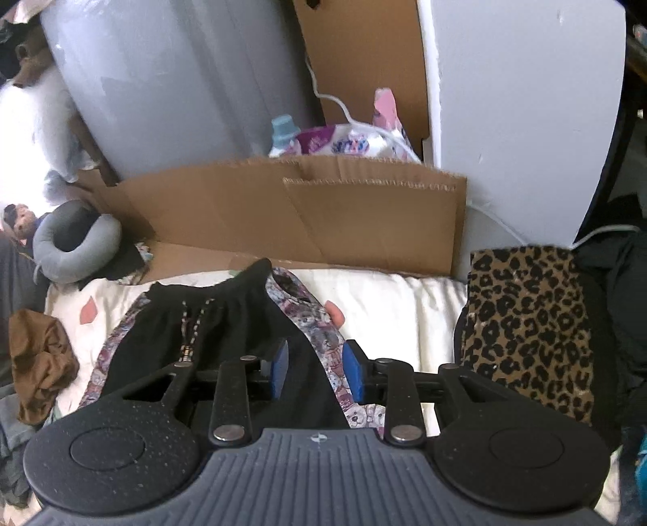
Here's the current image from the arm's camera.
[INFO] 3D distance between the point at (333, 46) and the white bed cover @ (404, 308): 54.1 cm
[INFO] farther object (the point at (442, 142) | the point at (333, 46)): the point at (333, 46)
[INFO] the point at (209, 387) to the point at (383, 293) dist: 41.7 cm
[INFO] farther target (the point at (364, 195), the white bed cover @ (404, 308)): the white bed cover @ (404, 308)
[INFO] the point at (209, 387) camera depth: 8.0 cm
[INFO] estimated depth of the point at (271, 190): 47.4 cm
[INFO] the point at (383, 293) depth: 47.6 cm
[INFO] camera-to-point at (165, 220) distance: 68.2 cm
